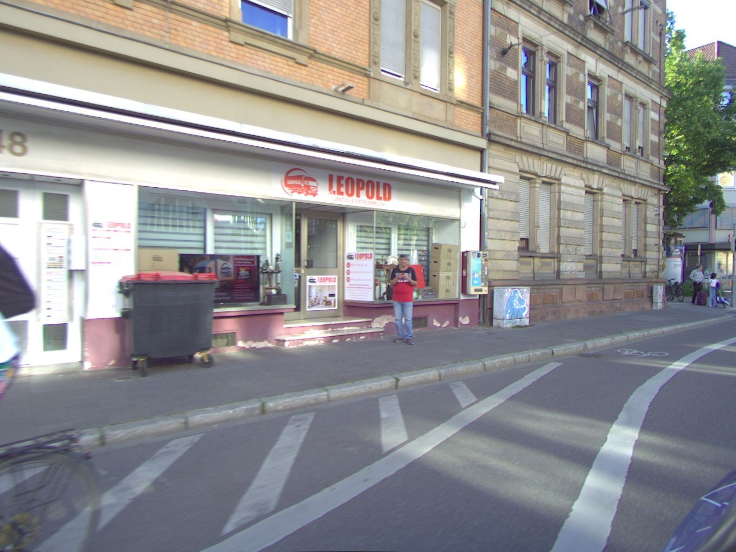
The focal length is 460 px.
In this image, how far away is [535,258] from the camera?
1352cm

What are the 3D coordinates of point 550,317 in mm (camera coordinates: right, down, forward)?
(5236, 1141, 13405)

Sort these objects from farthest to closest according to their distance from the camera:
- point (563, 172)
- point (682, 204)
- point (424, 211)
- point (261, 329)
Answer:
point (682, 204), point (563, 172), point (424, 211), point (261, 329)

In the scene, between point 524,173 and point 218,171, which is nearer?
point 218,171

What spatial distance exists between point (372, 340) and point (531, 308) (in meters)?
5.34

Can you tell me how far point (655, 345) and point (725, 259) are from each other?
1428 inches

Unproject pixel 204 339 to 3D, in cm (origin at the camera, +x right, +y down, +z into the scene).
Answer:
(-235, 88, 649)

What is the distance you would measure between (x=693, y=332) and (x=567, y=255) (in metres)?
3.72

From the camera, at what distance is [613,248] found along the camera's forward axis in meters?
16.3

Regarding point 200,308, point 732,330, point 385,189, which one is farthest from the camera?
point 732,330

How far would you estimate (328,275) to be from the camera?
9812 mm

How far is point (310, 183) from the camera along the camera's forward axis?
8.43m

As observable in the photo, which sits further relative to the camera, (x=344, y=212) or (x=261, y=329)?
(x=344, y=212)

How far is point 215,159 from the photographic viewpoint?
24.1 ft

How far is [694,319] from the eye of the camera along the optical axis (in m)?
14.0

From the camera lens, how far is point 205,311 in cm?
648

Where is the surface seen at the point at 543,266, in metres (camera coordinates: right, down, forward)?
(5.22, -0.28, 13.84)

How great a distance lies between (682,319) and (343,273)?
1079cm

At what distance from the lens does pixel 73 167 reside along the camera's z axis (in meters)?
6.08

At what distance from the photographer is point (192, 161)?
7.10 meters

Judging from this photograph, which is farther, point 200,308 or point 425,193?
point 425,193

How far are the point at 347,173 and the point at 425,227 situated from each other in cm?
363

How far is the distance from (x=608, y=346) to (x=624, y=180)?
351 inches
